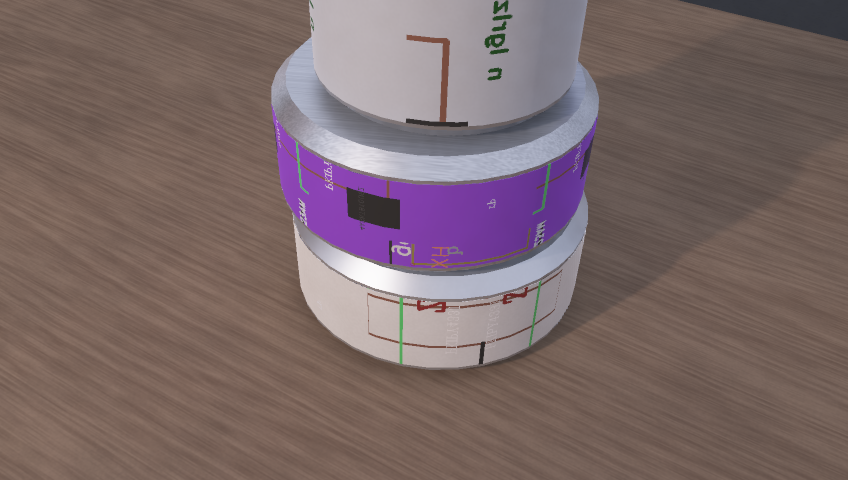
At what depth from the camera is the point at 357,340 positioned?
0.21 metres

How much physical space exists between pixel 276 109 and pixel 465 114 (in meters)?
0.05

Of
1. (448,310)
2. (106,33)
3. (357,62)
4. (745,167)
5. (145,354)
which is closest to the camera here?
(357,62)

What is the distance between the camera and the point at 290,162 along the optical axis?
0.19 meters

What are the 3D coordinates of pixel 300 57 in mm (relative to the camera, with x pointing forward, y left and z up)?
(208, 33, 48)

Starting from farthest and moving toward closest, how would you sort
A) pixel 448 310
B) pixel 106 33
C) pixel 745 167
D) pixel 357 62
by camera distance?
pixel 106 33 > pixel 745 167 > pixel 448 310 > pixel 357 62

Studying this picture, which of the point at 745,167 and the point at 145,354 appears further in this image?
the point at 745,167

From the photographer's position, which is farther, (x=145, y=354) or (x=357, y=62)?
(x=145, y=354)

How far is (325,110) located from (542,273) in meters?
0.07

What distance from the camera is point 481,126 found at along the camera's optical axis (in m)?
0.18

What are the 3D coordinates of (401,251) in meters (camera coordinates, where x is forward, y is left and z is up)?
(0.189, 0.005, -0.003)

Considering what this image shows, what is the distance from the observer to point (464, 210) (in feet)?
0.59

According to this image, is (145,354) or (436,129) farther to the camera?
(145,354)

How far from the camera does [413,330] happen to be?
205mm

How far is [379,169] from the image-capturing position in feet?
0.58

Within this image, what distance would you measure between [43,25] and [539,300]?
29.1 cm

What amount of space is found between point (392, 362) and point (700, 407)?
0.08 meters

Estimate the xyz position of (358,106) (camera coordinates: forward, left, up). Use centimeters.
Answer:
(17.9, 1.5, 3.0)

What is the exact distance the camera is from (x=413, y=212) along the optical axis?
0.592ft

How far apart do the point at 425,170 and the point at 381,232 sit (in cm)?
2.1

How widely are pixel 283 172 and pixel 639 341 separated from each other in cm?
11.2

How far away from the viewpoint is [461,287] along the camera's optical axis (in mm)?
197

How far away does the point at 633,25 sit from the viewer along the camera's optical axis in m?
0.39
